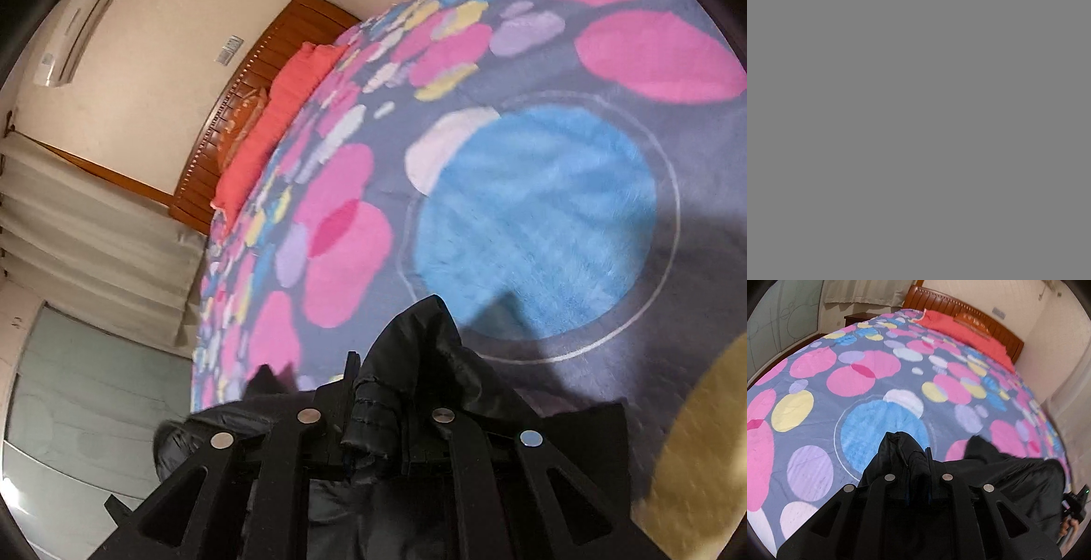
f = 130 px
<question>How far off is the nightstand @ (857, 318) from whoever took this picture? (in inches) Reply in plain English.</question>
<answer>The distance between the lens and the nightstand @ (857, 318) is 36.9 inches.</answer>
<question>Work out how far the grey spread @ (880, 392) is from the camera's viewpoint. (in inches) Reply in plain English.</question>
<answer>The estimated depth of the grey spread @ (880, 392) from the camera is 10.3 inches.</answer>
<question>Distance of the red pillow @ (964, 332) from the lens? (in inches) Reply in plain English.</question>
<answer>The image puts the red pillow @ (964, 332) at a depth of 33.2 inches.</answer>
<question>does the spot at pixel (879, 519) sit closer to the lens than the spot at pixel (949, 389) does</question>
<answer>Yes</answer>
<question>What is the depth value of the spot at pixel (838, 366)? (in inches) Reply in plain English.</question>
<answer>The image puts the spot at pixel (838, 366) at a depth of 10.6 inches.</answer>
